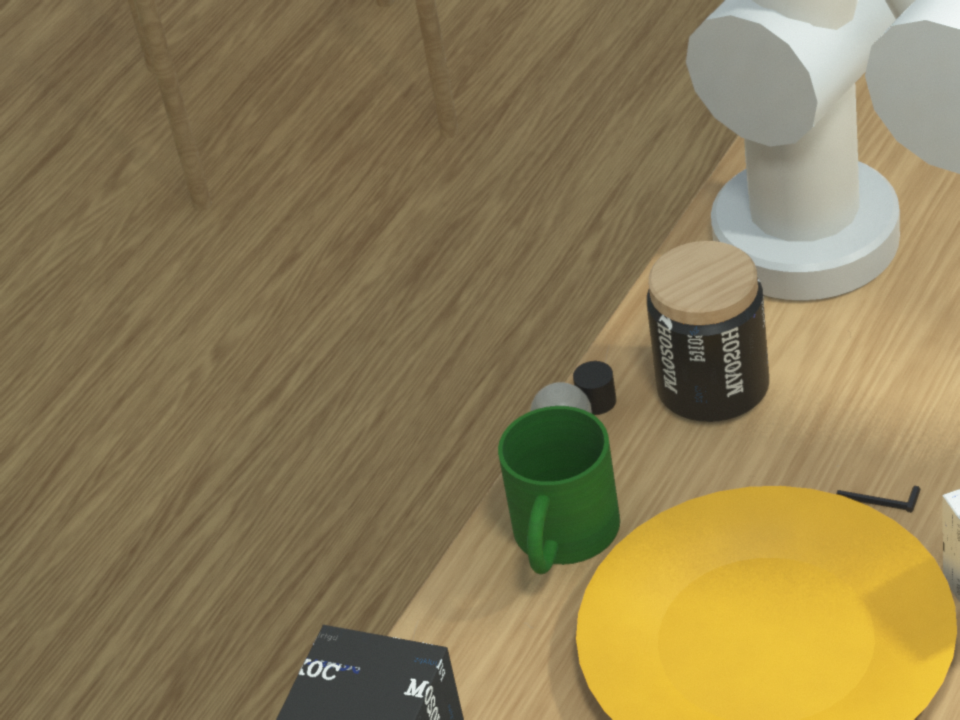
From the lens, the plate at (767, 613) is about 1.47 m away.
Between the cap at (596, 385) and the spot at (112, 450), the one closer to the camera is the cap at (596, 385).
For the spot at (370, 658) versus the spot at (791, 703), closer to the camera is the spot at (370, 658).
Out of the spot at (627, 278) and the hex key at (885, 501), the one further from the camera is the spot at (627, 278).
